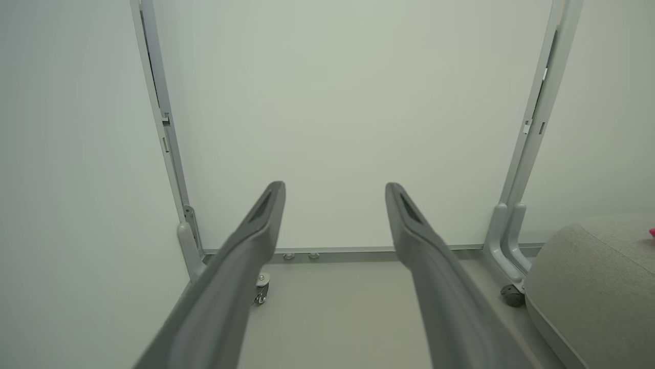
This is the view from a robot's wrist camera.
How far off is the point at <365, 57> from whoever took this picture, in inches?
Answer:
Approx. 22.7 inches.
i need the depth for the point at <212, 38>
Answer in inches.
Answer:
Approx. 21.2 inches.
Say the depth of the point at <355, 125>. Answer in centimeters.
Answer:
Approx. 63.7 centimeters.
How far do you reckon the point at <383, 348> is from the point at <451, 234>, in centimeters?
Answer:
Approx. 40.7 centimeters.
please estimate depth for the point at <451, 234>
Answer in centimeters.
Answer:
Approx. 79.0 centimeters.
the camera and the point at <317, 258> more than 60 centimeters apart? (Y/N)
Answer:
Y.
